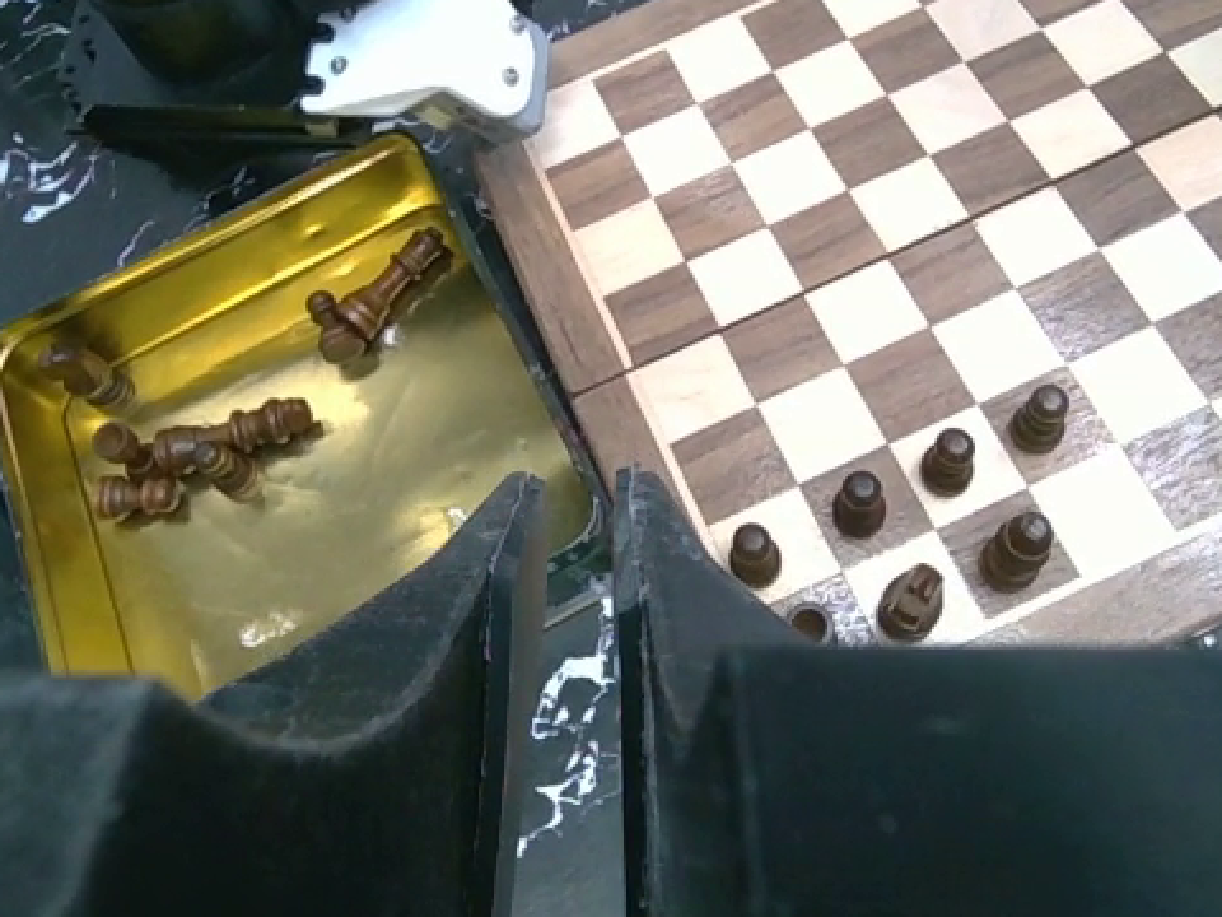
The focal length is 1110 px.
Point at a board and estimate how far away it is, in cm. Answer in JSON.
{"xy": [1187, 258], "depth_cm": 35.0}
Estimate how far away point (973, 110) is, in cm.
38.5
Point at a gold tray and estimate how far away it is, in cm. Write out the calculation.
Pixel: (174, 597)
Endpoints: (25, 567), (506, 326)
Size in pixels = √((506 - 25)² + (567 - 326)²) = 538 px
Real size ≈ 17.4 cm
Distance = focal length · real size / size in pixels = 1110 · 17.4 / 538 = 35.9 cm
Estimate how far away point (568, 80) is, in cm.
41.9
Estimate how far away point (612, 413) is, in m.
0.358
